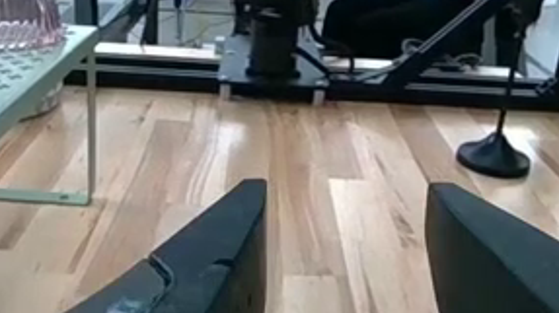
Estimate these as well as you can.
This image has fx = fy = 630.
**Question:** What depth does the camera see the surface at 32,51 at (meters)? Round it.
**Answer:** About 0.38 m from the camera.

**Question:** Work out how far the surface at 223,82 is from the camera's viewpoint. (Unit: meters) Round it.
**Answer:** I'd estimate 0.72 m.

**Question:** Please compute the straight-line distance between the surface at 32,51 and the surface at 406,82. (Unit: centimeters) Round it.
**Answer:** About 47 cm, straight-line.

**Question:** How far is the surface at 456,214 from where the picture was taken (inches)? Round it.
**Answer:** The depth is 4 in.

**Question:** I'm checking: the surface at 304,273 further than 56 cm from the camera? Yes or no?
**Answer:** No.

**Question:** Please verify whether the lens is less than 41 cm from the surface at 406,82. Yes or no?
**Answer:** No.

